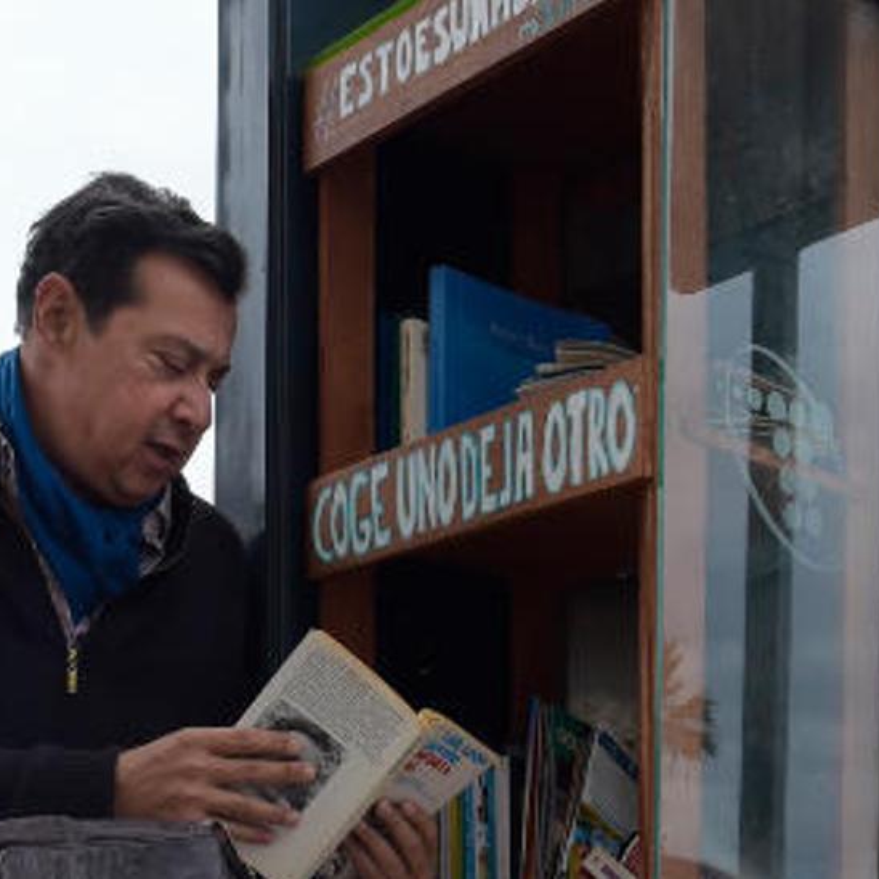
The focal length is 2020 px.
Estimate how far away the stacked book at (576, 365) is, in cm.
232.6
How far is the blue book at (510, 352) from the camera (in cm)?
249.2
